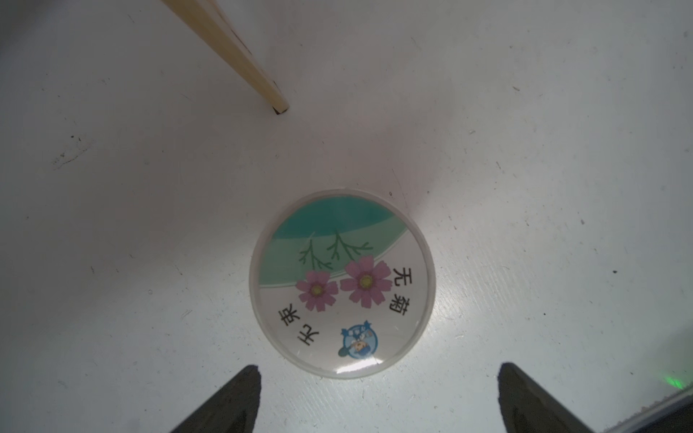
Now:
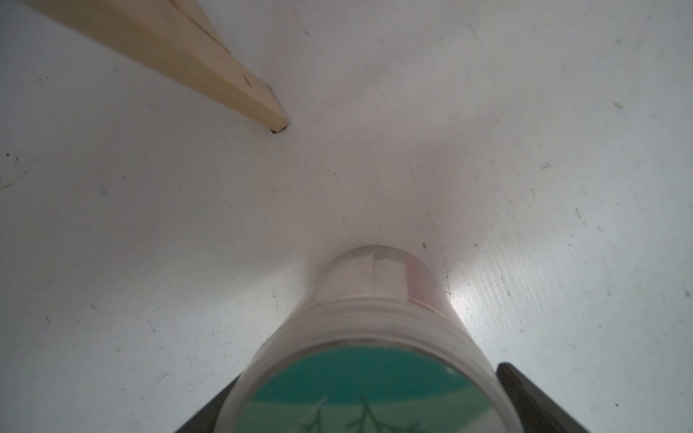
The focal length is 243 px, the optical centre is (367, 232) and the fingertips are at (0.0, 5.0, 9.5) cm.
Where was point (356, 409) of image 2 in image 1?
[331, 237]
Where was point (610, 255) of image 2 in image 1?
[524, 195]
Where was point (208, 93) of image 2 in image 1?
[239, 75]
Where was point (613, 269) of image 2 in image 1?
[528, 205]
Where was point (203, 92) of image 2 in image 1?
[236, 74]
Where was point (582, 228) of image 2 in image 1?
[502, 176]
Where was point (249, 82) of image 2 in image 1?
[263, 74]
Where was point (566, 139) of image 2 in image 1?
[484, 112]
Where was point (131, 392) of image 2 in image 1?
[159, 329]
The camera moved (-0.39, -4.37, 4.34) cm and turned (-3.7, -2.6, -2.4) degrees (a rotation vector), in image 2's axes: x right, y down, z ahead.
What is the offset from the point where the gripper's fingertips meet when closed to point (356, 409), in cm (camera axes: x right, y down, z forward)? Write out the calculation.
Match in image 1: (331, 237)
Lens distortion: small
With the camera's turn undone = (331, 237) rotated by (3.7, 2.6, 2.4) degrees = (342, 220)
Parallax in y = 220 - 409 = -189 px
Pixels from centre = 220 - 232 = -12 px
Depth = (focal length * move down - pixels from centre * move ahead) / parallax = (243 * (-4.37) - (-12) * 4.34) / (-189) = (-1061.91 - (-52.08)) / (-189) = -1009.83 / (-189) = 5.3 cm
Right of the camera: about -0.3 cm
Down from the camera: about 3.6 cm
Offset = (right, down, depth) - fingertips = (-0.3, 3.6, 5.3) - (0.0, 5.0, 9.5) = (-0.3, -1.4, -4.2) cm
Between the fingers? no
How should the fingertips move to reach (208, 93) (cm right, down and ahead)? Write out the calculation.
Match in image 1: (239, 75)
Lens distortion: small
With the camera's turn undone = (239, 75) rotated by (3.7, 2.6, 2.4) degrees = (254, 50)
Parallax in x = 254 - 208 = 46 px
Pixels from centre = 254 - 367 = -113 px
Depth = (focal length * move right - pixels from centre * move ahead) / parallax = (243 * (-0.39) - (-113) * 4.34) / 46 = (-94.77 - (-490.42)) / 46 = 395.65 / 46 = 8.6 cm
Right of the camera: about -5.7 cm
Down from the camera: about -4.6 cm
Offset = (right, down, depth) - fingertips = (-5.7, -4.6, 8.6) - (0.0, 5.0, 9.5) = (-5.7, -9.6, -0.9) cm
Between the fingers? no
